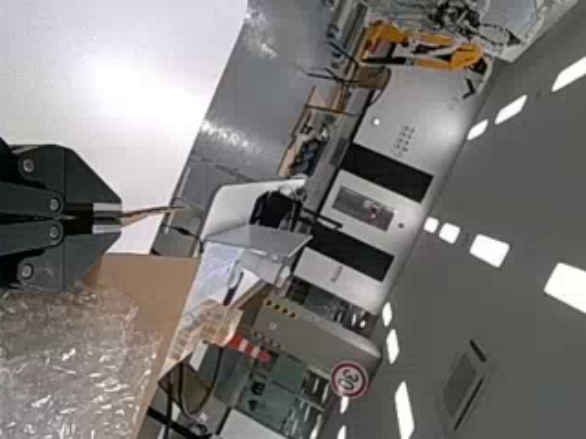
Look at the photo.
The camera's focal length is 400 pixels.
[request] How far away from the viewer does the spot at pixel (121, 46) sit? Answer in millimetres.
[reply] approximately 333 millimetres
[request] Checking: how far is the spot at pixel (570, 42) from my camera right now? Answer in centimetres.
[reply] approximately 582 centimetres
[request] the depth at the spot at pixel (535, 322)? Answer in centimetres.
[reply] approximately 333 centimetres
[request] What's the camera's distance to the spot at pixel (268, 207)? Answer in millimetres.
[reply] approximately 1545 millimetres
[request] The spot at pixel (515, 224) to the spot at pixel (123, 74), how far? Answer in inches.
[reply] approximately 205 inches
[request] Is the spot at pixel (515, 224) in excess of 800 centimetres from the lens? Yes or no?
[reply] no
